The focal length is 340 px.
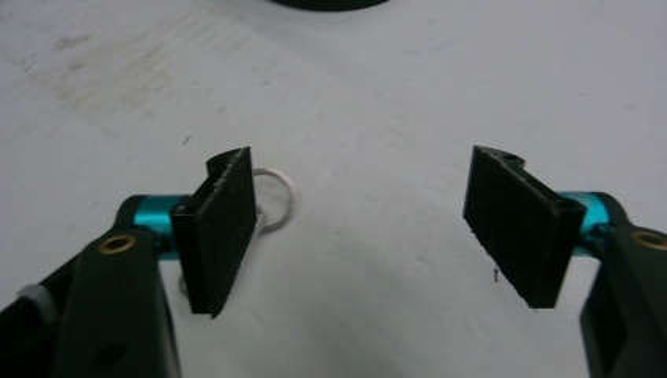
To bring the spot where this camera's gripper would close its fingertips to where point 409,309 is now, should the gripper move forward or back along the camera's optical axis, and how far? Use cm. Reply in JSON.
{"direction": "forward", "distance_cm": 2.3}

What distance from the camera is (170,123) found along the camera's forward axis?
192 mm

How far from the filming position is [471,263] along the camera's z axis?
0.475 ft

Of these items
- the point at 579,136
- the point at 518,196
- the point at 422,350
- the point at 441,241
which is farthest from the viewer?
the point at 579,136

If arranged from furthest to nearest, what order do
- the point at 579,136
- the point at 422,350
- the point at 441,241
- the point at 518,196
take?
the point at 579,136 → the point at 441,241 → the point at 422,350 → the point at 518,196

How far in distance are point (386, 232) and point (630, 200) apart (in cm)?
11.8

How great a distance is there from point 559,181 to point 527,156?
19 mm

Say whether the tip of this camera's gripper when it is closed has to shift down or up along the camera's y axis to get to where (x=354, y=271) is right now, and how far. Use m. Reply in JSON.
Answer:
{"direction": "down", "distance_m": 0.028}

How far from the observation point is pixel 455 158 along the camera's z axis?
176 millimetres

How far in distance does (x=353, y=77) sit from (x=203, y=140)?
96 mm

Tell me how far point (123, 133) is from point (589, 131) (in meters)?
0.256

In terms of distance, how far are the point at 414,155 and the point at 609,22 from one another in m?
0.193

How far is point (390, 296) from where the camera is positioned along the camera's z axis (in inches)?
5.43

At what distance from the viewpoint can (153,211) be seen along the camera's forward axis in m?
0.081

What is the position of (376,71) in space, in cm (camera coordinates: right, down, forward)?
(2.7, -7.3, 21.3)

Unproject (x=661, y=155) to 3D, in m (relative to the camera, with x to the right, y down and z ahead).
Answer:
(0.169, -0.017, 0.175)

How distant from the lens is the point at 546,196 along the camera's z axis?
7.9 cm

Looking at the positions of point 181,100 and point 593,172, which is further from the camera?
point 181,100

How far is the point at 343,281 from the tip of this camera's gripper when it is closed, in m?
0.043

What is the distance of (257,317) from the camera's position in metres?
0.134

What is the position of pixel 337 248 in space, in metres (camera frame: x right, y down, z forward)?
(0.002, 0.026, 0.150)

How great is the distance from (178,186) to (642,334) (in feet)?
0.563

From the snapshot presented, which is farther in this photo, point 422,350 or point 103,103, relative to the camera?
point 103,103

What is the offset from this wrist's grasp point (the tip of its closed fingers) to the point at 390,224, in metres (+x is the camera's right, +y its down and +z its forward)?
(0.017, 0.010, 0.043)

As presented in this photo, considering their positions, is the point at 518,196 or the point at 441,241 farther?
the point at 441,241

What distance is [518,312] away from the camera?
0.134 m

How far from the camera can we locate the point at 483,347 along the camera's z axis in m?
0.127
